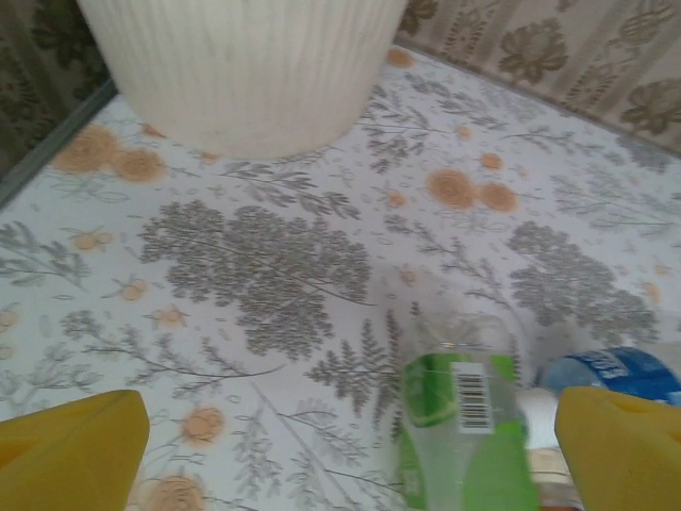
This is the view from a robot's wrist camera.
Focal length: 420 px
If the gripper were directly over the blue bottle at (612, 373) but should be over the green bottle at (463, 426), which way should it shift to correct the error, left or right?
left
Dragging the green bottle at (463, 426) to the left in the image: toward the centre or away from the centre?
toward the centre
Suppose the picture is shown in a mirror. Does the blue bottle at (612, 373) then appear on the right?
no
